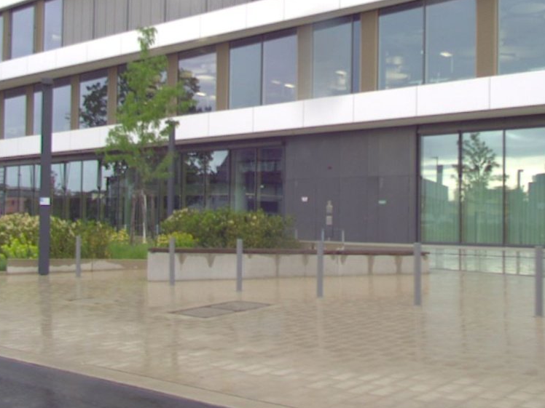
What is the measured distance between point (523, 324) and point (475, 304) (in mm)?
1939

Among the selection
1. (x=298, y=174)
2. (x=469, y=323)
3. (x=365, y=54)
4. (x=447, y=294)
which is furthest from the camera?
(x=298, y=174)

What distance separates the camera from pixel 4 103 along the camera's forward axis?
45.4 meters

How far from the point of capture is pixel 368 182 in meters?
28.9

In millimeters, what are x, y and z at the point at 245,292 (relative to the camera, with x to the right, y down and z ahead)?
(-492, 1570, 13341)

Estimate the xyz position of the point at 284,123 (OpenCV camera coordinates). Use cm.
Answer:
(49, -322, 2966)

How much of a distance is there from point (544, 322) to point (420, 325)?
1790 millimetres

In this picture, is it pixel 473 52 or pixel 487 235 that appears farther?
pixel 487 235

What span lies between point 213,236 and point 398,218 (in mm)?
10537

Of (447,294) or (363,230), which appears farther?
(363,230)

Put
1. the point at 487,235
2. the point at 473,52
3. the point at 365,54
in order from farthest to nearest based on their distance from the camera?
1. the point at 487,235
2. the point at 365,54
3. the point at 473,52

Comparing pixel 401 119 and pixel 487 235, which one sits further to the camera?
pixel 487 235

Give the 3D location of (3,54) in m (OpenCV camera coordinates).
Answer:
(-16.03, -8.68, 42.93)

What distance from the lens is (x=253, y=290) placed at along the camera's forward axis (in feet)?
46.1

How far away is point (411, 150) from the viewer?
90.9ft

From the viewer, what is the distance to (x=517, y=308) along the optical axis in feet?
34.5

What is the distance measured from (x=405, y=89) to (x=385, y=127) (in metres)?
2.19

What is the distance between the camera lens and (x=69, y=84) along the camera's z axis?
1646 inches

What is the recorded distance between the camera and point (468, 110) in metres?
24.4

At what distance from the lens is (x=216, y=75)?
1295 inches

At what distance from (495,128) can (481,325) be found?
17896 millimetres

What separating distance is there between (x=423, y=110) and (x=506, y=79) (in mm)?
3057

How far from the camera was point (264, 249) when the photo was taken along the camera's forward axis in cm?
1880
